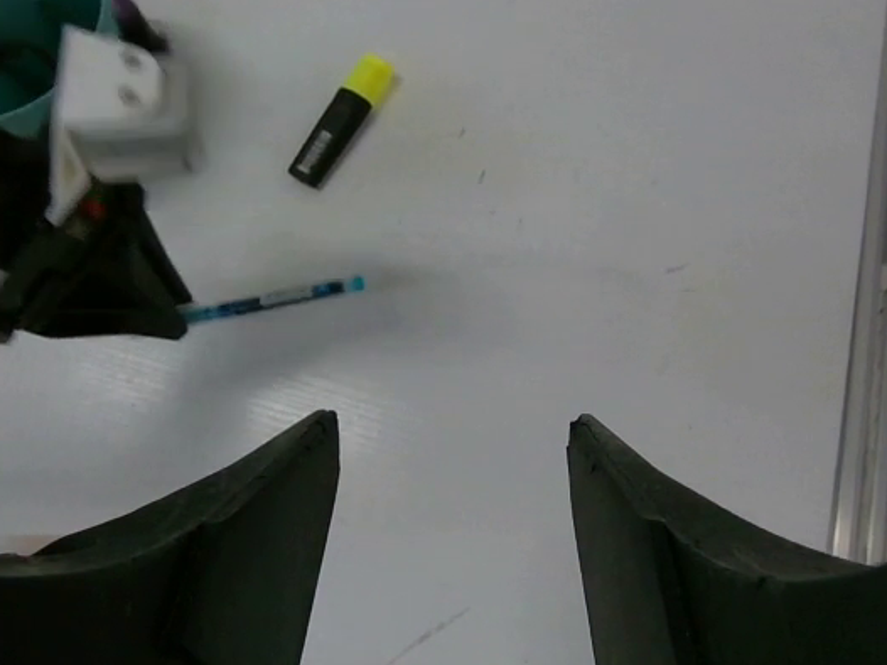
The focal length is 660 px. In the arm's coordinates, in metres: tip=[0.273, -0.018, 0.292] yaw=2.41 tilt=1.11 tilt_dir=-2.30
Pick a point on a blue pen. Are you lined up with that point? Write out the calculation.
Blue pen: at (333, 287)
Where the gripper would land, going straight down: (477, 477)
Gap right in the image ≈ -0.098 m
Gap up in the image ≈ 0.126 m
Image right, in the arm's axes = (cos(yaw), sin(yaw)) = (cos(2.41), sin(2.41)) = (-0.744, 0.668)
Image up, in the arm's axes = (-sin(yaw), cos(yaw)) = (-0.668, -0.744)
Move = gap right * image right + gap up * image up = -0.098 * (-0.744, 0.668) + 0.126 * (-0.668, -0.744) = (-0.011, -0.159) m
Target = tip + move = (0.273, -0.018) + (-0.011, -0.159) = (0.262, -0.177) m
Length of the move = sqrt((-0.011)^2 + (-0.159)^2) = 0.159 m
Lined up (within 0.02 m)? 0.159 >= 0.02, so no
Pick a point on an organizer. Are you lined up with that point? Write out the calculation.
Organizer: at (10, 32)
Where the gripper would land, going straight down: (477, 477)
Gap right in the image ≈ -0.271 m
Gap up in the image ≈ 0.250 m
Image right, in the arm's axes = (cos(yaw), sin(yaw)) = (cos(2.41), sin(2.41)) = (-0.744, 0.668)
Image up, in the arm's axes = (-sin(yaw), cos(yaw)) = (-0.668, -0.744)
Move = gap right * image right + gap up * image up = -0.271 * (-0.744, 0.668) + 0.250 * (-0.668, -0.744) = (0.035, -0.367) m
Target = tip + move = (0.273, -0.018) + (0.035, -0.367) = (0.308, -0.385) m
Length of the move = sqrt(0.035^2 + (-0.367)^2) = 0.369 m
Lined up (within 0.02 m)? 0.369 >= 0.02, so no
